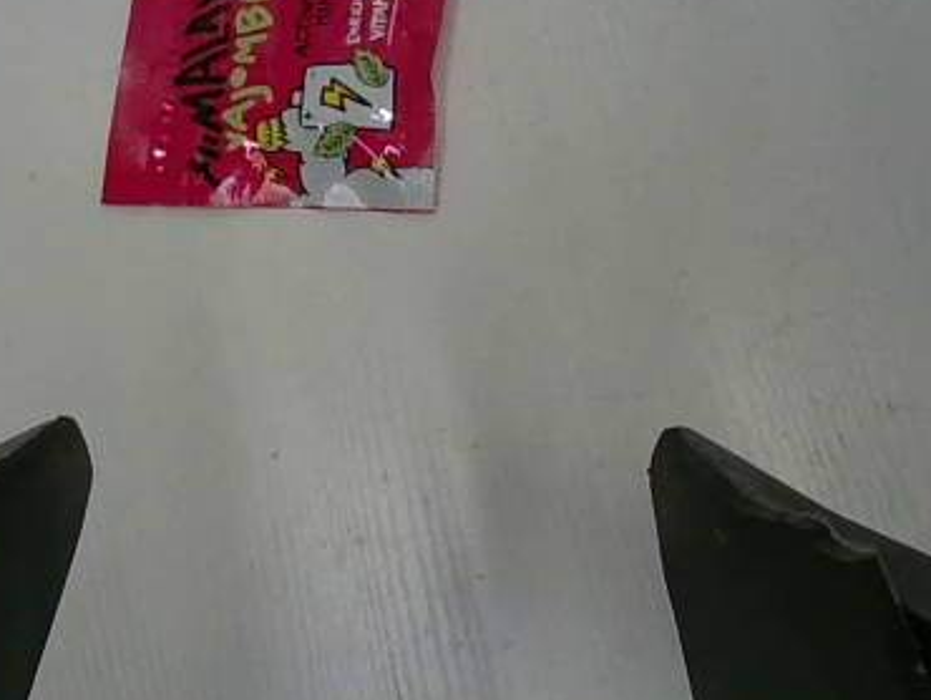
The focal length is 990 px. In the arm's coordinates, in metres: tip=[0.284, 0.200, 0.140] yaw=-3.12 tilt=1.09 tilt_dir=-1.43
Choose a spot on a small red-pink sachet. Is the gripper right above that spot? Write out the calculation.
Small red-pink sachet: at (285, 71)
Spot straight below the gripper: (483, 487)
Offset right in the image ~ -0.058 m
Offset up in the image ~ 0.123 m
Image right, in the arm's axes = (cos(yaw), sin(yaw)) = (cos(-3.12), sin(-3.12)) = (-1.000, -0.022)
Image up, in the arm's axes = (-sin(yaw), cos(yaw)) = (0.022, -1.000)
Move = offset right * image right + offset up * image up = -0.058 * (-1.000, -0.022) + 0.123 * (0.022, -1.000) = (0.061, -0.122) m
New position = tip + move = (0.284, 0.200) + (0.061, -0.122) = (0.345, 0.078) m
Length of the move = sqrt(0.061**2 + (-0.122)**2) = 0.136 m
Lined up (within 0.02 m)? 0.136 >= 0.02, so no
